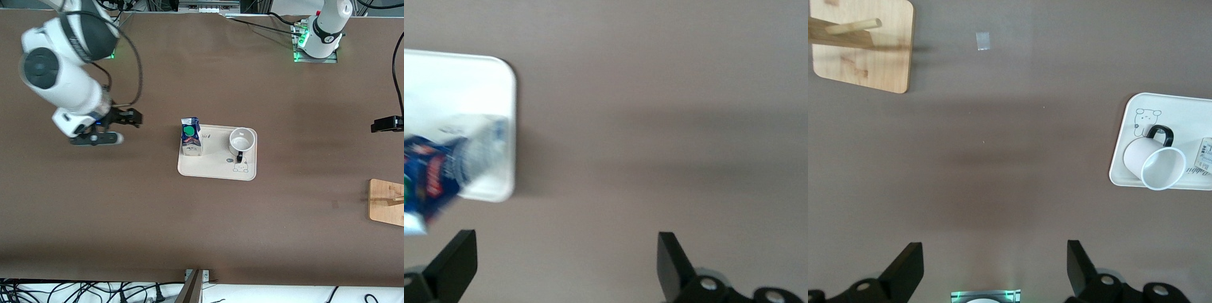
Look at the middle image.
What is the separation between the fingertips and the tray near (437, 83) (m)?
~0.379 metres
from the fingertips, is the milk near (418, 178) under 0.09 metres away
No
